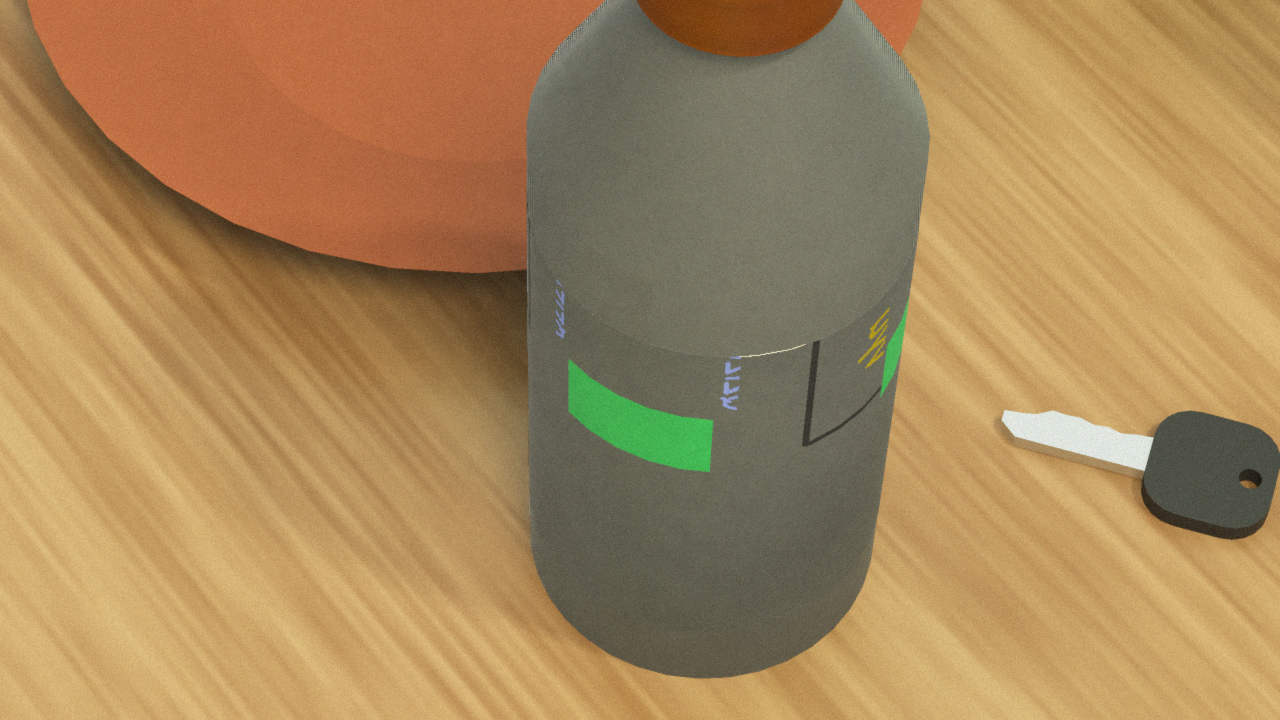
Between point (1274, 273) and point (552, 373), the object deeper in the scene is point (1274, 273).
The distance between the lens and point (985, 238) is 635 mm.
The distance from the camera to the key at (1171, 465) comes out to 603 mm.
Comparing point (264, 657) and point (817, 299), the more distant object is point (264, 657).
